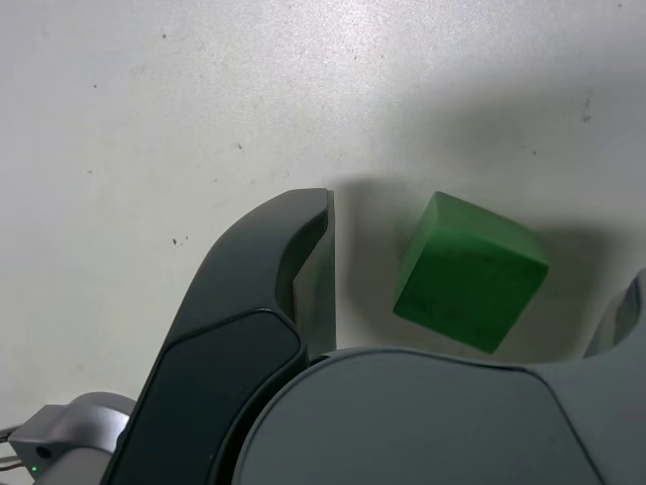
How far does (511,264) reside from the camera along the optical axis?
0.390ft

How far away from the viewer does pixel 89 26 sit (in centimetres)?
16.9

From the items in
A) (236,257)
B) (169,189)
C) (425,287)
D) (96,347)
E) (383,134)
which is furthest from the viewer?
(96,347)

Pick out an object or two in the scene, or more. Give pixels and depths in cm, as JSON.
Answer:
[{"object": "green cube", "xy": [469, 274], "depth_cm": 12.3}]

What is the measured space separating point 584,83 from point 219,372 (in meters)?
0.148

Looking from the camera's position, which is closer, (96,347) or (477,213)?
(477,213)

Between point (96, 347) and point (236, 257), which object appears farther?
point (96, 347)

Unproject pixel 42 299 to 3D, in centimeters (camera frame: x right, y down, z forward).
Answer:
(-17.5, 3.6, 24.7)

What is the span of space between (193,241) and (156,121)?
0.196 ft

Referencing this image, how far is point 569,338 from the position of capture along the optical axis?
16.6cm

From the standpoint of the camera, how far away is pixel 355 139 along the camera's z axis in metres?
0.161

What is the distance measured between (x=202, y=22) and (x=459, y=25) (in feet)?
0.325

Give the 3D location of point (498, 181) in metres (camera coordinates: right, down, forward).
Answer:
(0.070, -0.024, 0.154)

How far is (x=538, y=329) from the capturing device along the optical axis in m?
0.168

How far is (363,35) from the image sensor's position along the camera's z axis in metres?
0.145

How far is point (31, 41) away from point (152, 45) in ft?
0.206

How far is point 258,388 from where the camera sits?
63 mm

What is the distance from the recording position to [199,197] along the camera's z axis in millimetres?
190
